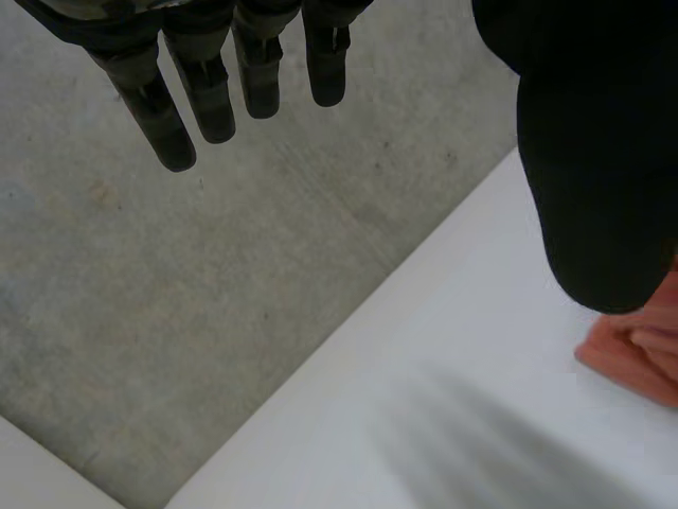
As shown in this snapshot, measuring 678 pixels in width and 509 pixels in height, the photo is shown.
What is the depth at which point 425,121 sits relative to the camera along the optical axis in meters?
0.724

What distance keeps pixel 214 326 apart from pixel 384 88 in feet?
1.584

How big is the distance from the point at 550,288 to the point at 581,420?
143 millimetres

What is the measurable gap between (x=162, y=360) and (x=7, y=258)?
260 mm

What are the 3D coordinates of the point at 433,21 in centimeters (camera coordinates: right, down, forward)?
(16.2, -40.9, 71.5)

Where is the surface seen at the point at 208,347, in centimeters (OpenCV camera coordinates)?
(-21.1, 14.3, 66.3)

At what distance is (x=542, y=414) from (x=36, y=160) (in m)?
0.693

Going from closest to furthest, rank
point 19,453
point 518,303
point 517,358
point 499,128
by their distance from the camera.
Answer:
point 517,358, point 518,303, point 19,453, point 499,128

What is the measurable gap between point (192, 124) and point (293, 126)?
156mm

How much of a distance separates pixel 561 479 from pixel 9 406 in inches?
28.32

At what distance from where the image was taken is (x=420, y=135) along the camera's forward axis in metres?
0.723

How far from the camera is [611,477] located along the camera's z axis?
0.719ft

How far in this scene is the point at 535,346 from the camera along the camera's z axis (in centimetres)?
33.2

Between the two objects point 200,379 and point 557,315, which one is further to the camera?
point 200,379

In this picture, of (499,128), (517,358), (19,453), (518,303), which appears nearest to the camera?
(517,358)

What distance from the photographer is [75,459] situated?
62.9cm

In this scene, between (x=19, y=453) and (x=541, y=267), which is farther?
(x=19, y=453)

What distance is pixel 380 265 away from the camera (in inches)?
28.47

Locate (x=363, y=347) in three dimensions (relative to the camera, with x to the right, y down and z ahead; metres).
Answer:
(0.033, 0.122, 0.570)

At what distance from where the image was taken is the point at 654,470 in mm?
209

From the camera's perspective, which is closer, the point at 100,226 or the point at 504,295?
the point at 504,295

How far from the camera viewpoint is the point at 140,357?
2.101ft

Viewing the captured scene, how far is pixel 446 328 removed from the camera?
0.450m
